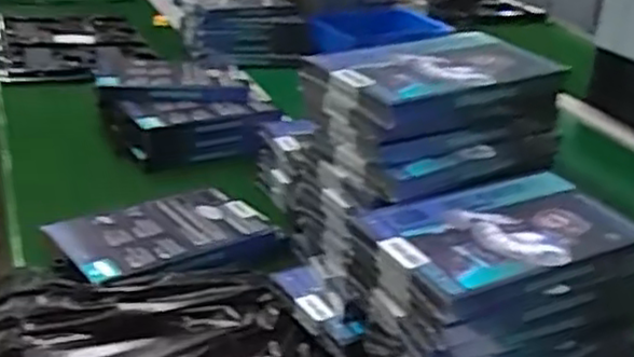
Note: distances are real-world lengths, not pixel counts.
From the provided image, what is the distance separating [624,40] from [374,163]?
29.99 inches

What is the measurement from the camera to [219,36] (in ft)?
3.636

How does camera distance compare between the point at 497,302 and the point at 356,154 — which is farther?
the point at 356,154

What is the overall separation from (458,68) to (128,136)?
1.311ft

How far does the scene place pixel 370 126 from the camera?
0.489 metres

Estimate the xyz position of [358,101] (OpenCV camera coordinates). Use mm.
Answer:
(26, -48, 489)

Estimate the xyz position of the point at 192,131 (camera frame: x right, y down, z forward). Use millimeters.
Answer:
(-128, -49, 795)

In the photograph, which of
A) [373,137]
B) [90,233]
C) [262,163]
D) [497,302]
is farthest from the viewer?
[262,163]

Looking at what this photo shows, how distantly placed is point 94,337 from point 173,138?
0.295 m

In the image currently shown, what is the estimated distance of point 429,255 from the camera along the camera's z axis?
1.436 ft

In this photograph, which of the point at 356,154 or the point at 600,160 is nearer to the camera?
the point at 356,154

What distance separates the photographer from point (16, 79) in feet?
3.377

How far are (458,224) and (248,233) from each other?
0.778 feet

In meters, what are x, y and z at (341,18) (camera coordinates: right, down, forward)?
(0.038, -0.252, 1.223)

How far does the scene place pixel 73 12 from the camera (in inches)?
52.92

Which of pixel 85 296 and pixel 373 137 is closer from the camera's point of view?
pixel 373 137

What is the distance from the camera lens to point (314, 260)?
1.909ft

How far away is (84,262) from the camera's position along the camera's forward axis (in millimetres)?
575

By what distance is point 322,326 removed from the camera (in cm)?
54.4

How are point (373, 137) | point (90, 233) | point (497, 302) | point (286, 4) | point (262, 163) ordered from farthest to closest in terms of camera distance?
point (286, 4), point (262, 163), point (90, 233), point (373, 137), point (497, 302)

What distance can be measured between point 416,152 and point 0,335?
1.060 feet

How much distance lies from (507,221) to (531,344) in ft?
0.246

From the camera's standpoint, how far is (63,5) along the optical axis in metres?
1.358
